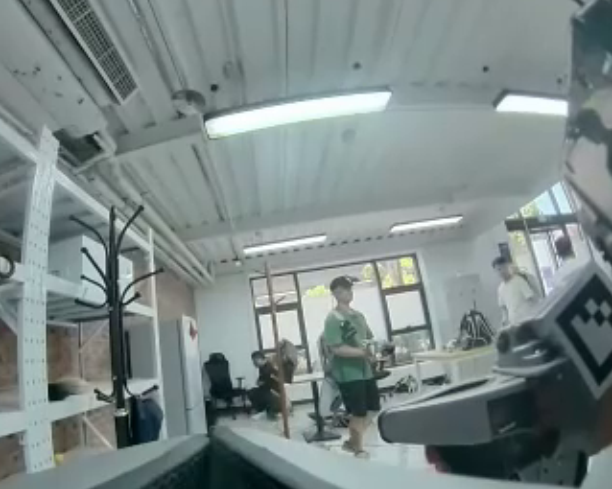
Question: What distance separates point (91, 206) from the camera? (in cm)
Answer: Roughly 100.3cm.

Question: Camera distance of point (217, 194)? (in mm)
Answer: Roughly 3175mm.

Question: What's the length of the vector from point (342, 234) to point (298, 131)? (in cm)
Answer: Roughly 311.5cm.

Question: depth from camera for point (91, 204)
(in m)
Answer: Roughly 1.006m.

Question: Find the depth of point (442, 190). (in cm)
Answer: Roughly 440.2cm.

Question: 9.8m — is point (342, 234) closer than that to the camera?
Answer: Yes.

